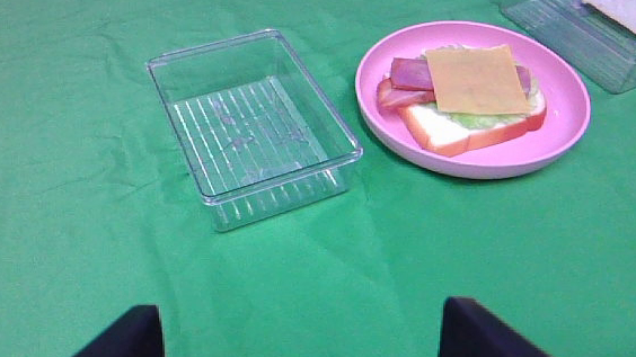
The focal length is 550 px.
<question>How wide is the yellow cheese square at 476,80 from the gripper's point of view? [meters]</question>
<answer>0.079 m</answer>
